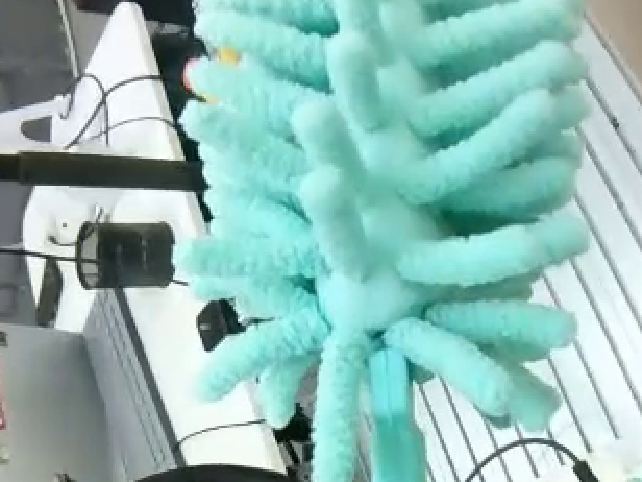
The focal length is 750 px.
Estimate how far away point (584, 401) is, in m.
0.595
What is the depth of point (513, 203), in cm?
11.6
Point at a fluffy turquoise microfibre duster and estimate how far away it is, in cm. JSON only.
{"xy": [390, 147], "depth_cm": 11.2}
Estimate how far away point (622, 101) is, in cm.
53.4
